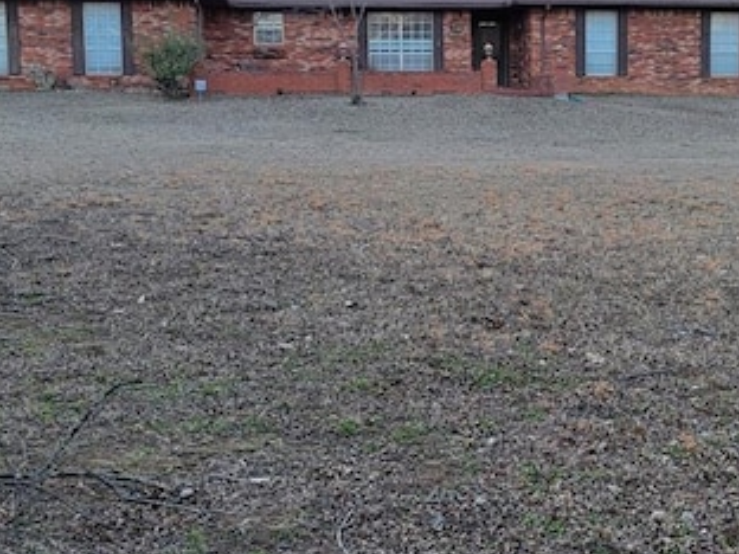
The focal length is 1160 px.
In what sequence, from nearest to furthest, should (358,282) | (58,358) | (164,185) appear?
(58,358) → (358,282) → (164,185)

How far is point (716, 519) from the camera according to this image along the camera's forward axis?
350 cm

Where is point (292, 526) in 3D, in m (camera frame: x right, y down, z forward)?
(-0.23, 0.73, 3.42)

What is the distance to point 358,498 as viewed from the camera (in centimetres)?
364

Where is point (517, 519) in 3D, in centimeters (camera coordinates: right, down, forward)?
(44, 72, 349)

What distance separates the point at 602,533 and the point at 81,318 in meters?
3.29

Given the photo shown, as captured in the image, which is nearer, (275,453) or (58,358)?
(275,453)

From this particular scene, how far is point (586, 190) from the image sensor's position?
1107 cm

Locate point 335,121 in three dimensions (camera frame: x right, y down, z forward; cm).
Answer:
(-61, -275, 2053)

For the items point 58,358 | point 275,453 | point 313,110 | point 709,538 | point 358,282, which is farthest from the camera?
point 313,110

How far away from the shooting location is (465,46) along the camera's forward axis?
92.8ft

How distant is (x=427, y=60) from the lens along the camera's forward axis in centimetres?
2829

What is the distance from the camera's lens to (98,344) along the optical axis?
17.6ft

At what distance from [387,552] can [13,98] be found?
21999 millimetres

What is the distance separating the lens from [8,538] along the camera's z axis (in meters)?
3.28

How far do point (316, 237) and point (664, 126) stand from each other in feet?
46.2

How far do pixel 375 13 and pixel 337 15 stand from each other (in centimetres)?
114

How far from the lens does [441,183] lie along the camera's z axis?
11670 millimetres

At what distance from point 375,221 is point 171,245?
182 centimetres

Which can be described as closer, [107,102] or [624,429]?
[624,429]

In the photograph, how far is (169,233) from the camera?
8.20 meters

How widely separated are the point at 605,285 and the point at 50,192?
5491 mm

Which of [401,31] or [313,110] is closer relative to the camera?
[313,110]
